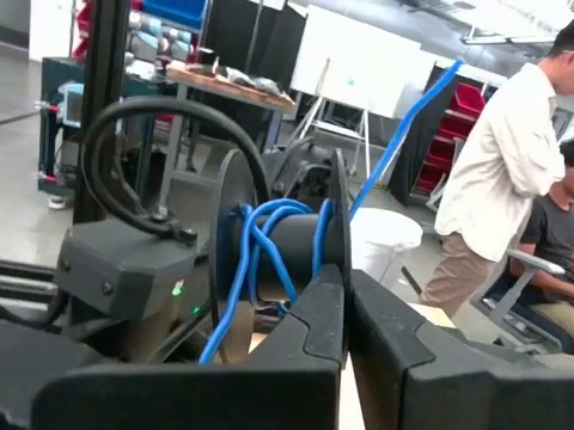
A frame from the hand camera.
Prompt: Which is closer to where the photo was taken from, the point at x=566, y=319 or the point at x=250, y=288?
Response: The point at x=250, y=288.

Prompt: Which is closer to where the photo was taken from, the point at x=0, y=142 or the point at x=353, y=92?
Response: The point at x=0, y=142.

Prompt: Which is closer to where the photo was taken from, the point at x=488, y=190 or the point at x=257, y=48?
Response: The point at x=488, y=190.

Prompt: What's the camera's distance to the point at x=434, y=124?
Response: 4.27 m.

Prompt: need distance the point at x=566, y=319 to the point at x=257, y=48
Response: 3.24 m.

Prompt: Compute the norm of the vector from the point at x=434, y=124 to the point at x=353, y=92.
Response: 1.10 m.

